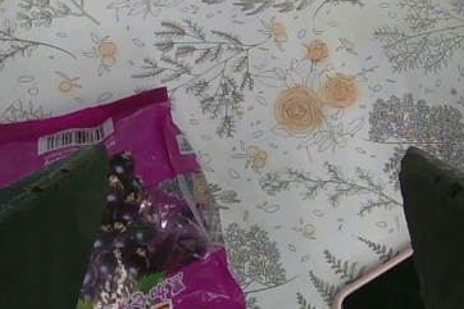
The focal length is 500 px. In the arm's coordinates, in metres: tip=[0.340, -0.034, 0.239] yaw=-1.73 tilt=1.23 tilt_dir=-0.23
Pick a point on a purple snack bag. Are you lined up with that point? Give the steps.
Purple snack bag: pixel (162, 305)
Going straight down, the gripper lands at: (199, 215)
Offset right in the image ~ -0.018 m
Offset up in the image ~ -0.048 m
Image right, in the arm's axes = (cos(yaw), sin(yaw)) = (cos(-1.73), sin(-1.73)) = (-0.159, -0.987)
Image up, in the arm's axes = (-sin(yaw), cos(yaw)) = (0.987, -0.159)
Move = offset right * image right + offset up * image up = -0.018 * (-0.159, -0.987) + (-0.048) * (0.987, -0.159) = (-0.045, 0.025) m
Goal = tip + move = (0.340, -0.034) + (-0.045, 0.025) = (0.295, -0.009) m
Distance to move = sqrt((-0.045)**2 + 0.025**2) = 0.051 m
Lined up (within 0.02 m)? 0.051 >= 0.02, so no
